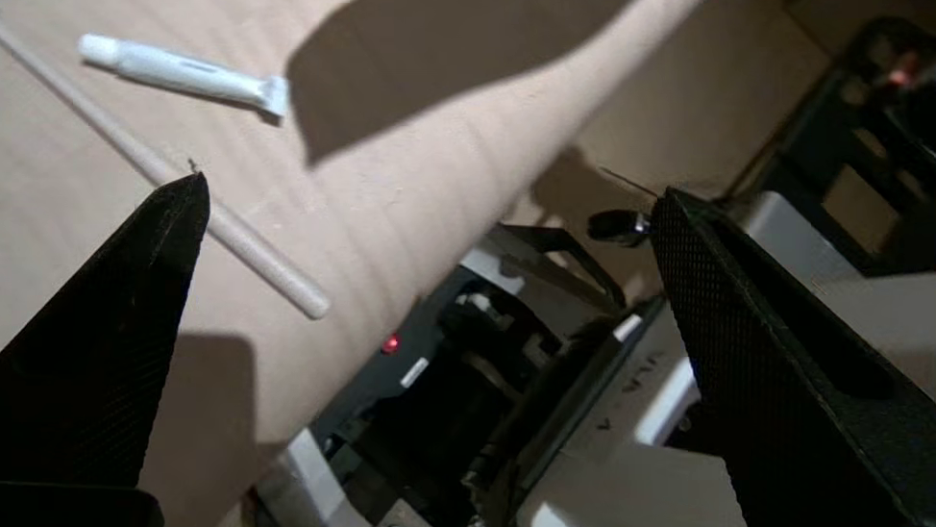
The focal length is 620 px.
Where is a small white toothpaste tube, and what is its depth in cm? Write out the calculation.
Pixel: (160, 67)
Edges: (79, 45), (288, 99)
Size in pixels = sqrt((288 - 79)^2 + (99 - 45)^2) = 216 px
True size ≈ 7.4 cm
Distance from the camera = focal length * true size / size in pixels = 620 * 7.4 / 216 = 21.2 cm
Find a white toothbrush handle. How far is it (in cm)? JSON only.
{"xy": [229, 228], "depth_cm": 21.8}
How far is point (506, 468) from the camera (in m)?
0.386
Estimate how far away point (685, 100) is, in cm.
126.3
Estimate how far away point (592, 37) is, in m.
0.284
